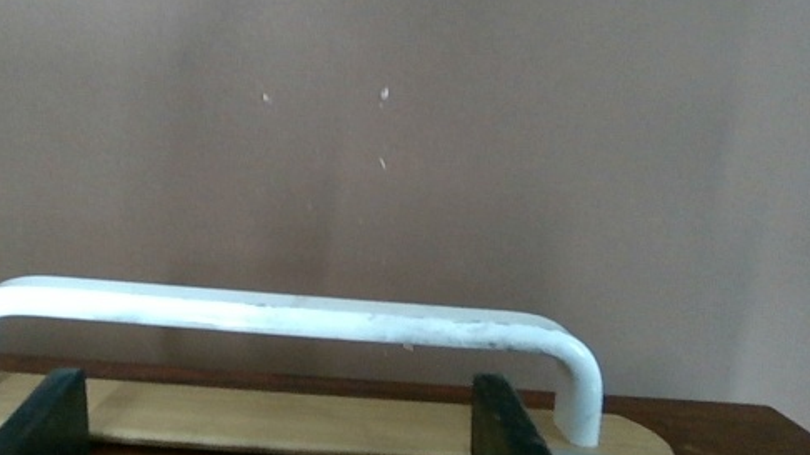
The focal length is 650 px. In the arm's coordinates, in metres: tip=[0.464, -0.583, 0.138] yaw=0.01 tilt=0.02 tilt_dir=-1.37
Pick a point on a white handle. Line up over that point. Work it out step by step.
White handle: at (267, 317)
Going straight down, the gripper lands at: (299, 256)
Error right in the picture ~ -0.004 m
Error up in the picture ~ 0.019 m (as if seen from straight overhead; perspective puts the point's pixel below the landing spot)
Picture right, in the arm's axes = (cos(yaw), sin(yaw)) = (cos(0.01), sin(0.01)) = (1.000, 0.010)
Picture up, in the arm's axes = (-sin(yaw), cos(yaw)) = (-0.010, 1.000)
Move = error right * picture right + error up * picture up = -0.004 * (1.000, 0.010) + 0.019 * (-0.010, 1.000) = (-0.004, 0.019) m
Goal = tip + move = (0.464, -0.583) + (-0.004, 0.019) = (0.460, -0.564) m
Distance to move = sqrt((-0.004)**2 + 0.019**2) = 0.019 m
Lined up to begin with (within 0.02 m)? 0.019 < 0.02, so yes
